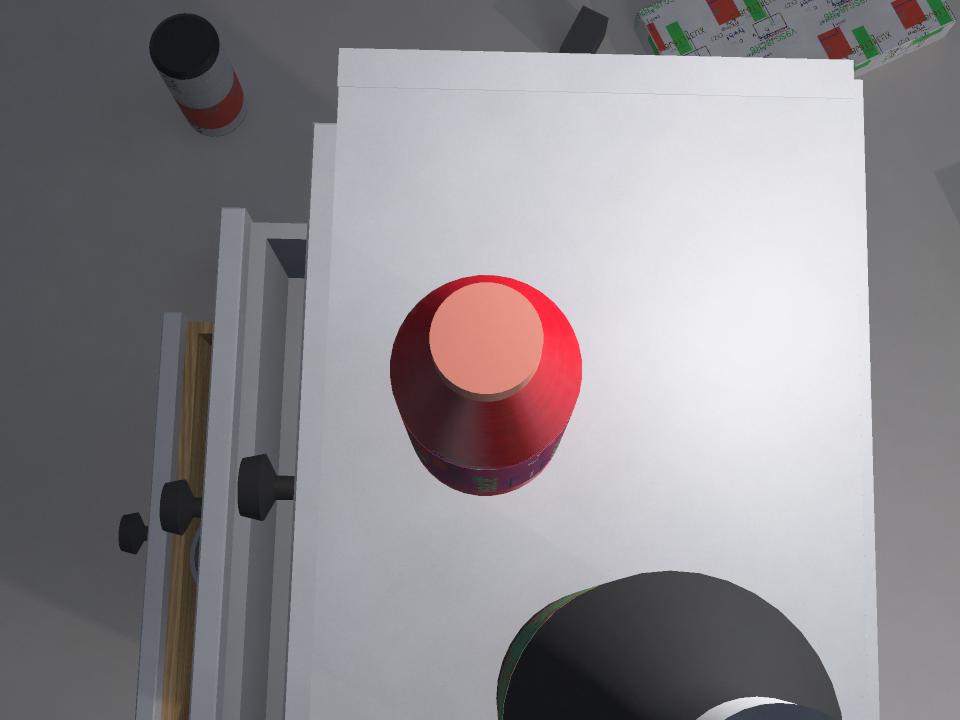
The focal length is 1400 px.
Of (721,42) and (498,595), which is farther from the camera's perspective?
(721,42)

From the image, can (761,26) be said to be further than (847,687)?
Yes

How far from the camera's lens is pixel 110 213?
1165 mm

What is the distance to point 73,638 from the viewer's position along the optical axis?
3.614 feet

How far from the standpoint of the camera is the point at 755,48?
1153 millimetres

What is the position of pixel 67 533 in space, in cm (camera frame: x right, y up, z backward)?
(-32.9, -13.8, -111.7)

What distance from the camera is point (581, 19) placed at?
1.157 metres

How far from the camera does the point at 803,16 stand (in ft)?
3.801

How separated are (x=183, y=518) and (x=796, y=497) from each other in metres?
0.316

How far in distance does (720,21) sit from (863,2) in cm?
12.0

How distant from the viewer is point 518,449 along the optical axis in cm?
40.3

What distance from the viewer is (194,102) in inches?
43.16

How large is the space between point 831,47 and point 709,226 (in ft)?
2.267

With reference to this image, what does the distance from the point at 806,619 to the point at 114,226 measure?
0.812m

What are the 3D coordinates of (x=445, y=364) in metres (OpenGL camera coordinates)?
(-0.009, -0.001, -0.366)

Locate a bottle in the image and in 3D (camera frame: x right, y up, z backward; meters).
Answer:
[485,382], at (0.001, -0.006, -0.365)

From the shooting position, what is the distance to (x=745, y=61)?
1.765 feet

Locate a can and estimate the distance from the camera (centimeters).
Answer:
[198,74], 105.0 centimeters

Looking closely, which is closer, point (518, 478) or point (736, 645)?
point (736, 645)
